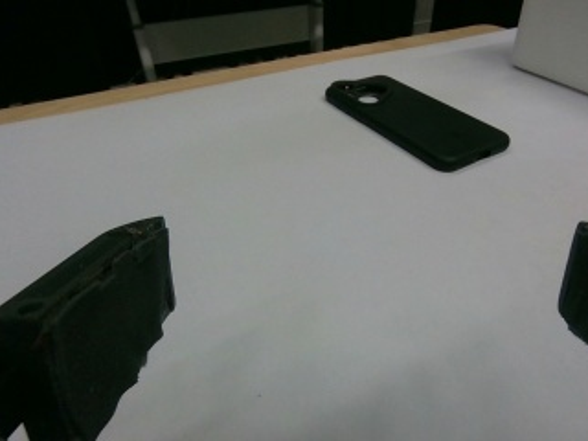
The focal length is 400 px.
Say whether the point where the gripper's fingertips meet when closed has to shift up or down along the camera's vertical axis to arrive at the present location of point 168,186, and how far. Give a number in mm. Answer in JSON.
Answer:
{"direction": "up", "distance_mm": 29}

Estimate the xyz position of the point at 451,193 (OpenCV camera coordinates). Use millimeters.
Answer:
(105, -18, 257)

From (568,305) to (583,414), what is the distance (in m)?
0.096

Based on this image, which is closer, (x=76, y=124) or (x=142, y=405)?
(x=142, y=405)

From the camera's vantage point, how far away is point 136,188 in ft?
0.887

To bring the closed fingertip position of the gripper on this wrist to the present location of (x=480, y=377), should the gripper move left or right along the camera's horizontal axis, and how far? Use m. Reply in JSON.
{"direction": "right", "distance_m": 0.057}

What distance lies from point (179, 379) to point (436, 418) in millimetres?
102

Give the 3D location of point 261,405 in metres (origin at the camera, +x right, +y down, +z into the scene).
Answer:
(-0.012, 0.071, 0.154)

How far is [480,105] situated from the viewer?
0.362 meters

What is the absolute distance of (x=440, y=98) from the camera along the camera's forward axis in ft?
1.242

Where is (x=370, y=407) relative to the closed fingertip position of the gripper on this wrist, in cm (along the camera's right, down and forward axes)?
(0.9, 6.6, 4.0)

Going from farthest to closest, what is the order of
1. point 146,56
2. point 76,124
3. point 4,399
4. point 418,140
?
1. point 146,56
2. point 76,124
3. point 418,140
4. point 4,399

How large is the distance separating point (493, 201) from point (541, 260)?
0.179 feet

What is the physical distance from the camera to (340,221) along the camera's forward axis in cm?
23.9

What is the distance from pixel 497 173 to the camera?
10.80 inches

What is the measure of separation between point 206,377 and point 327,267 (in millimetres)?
80

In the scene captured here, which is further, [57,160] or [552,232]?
[57,160]

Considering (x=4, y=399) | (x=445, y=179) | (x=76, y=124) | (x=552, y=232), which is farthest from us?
(x=76, y=124)

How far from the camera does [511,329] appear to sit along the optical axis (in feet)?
0.573

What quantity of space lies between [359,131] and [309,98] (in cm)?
7.8

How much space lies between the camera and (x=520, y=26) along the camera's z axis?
1.351ft

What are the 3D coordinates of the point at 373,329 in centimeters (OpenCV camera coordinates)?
(3.7, 5.0, 17.8)

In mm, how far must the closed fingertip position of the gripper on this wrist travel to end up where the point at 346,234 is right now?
118

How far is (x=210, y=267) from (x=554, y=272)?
0.182m

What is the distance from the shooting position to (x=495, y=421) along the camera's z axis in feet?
0.473

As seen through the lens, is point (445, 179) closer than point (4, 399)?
No

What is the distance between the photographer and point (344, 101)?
0.356 metres
